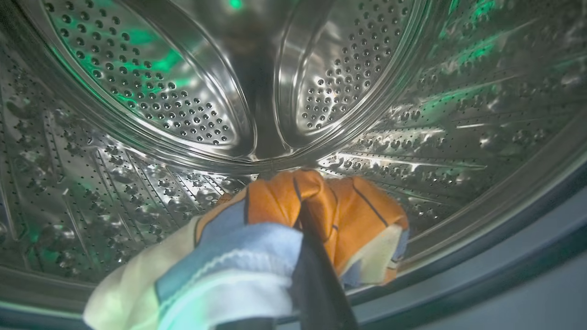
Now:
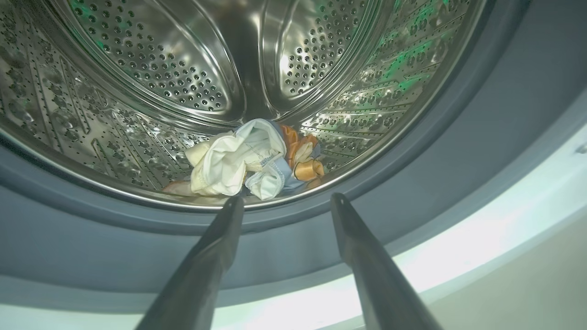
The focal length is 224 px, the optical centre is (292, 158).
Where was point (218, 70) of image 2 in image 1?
[225, 101]
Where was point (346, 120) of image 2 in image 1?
[373, 165]
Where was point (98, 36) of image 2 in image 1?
[87, 61]
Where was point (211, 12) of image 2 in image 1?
[219, 38]
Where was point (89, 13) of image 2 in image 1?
[76, 35]
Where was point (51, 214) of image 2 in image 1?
out of view
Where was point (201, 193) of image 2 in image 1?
hidden
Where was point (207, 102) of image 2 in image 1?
[212, 136]
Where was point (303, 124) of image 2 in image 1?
[320, 164]
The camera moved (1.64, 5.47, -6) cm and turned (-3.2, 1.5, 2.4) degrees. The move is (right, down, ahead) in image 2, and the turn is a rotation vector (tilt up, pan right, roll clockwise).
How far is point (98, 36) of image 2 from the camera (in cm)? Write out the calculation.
Match in image 1: (87, 61)
Lens distortion: too large to triangulate
Depth ≈ 31.7 cm
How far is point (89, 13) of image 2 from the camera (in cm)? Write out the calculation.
Match in image 1: (76, 35)
Lens distortion: too large to triangulate
Depth ≈ 29.7 cm
